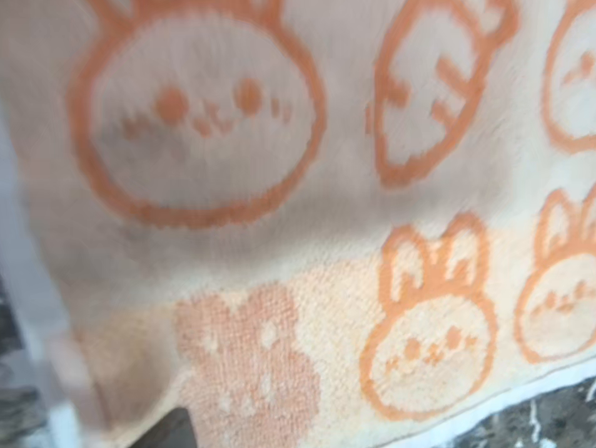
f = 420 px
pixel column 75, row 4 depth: 0.092 metres
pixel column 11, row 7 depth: 0.092 metres
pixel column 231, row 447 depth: 0.139 metres
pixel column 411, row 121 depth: 0.108 metres
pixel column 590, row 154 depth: 0.125 metres
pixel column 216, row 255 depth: 0.113 metres
